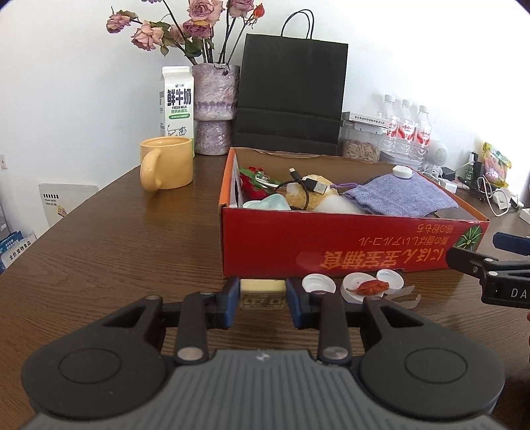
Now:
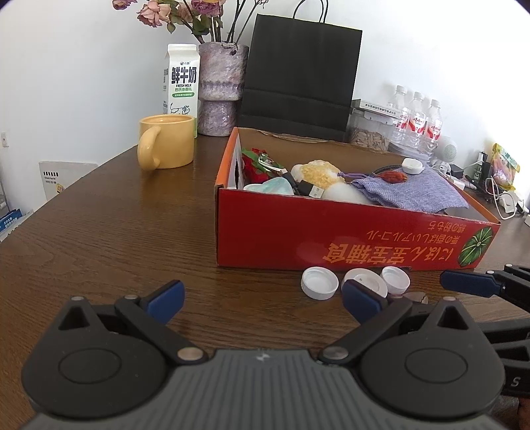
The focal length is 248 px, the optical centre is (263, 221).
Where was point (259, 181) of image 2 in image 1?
[258, 197]
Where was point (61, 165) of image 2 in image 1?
[60, 187]
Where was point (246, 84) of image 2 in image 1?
[239, 103]
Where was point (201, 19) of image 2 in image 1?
[193, 41]
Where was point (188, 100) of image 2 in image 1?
[184, 121]
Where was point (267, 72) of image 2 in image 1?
[258, 91]
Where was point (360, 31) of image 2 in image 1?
[346, 45]
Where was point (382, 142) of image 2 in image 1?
[373, 151]
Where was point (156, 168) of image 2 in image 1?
[158, 189]
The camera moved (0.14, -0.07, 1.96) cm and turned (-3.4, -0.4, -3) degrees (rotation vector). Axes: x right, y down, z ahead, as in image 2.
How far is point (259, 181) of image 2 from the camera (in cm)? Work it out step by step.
Same point in image 1: (258, 197)
Lens distortion: small
With the camera's turn undone = (258, 197) rotated by (3.4, 0.4, 3) degrees = (261, 182)
Shift in x = 261 − 259 = 2 px, too small to triangulate
Depth by eye ≈ 33.2 cm
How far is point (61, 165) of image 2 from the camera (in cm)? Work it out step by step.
Same point in image 1: (60, 187)
Lens distortion: too large to triangulate
Depth by eye ≈ 77.0 cm
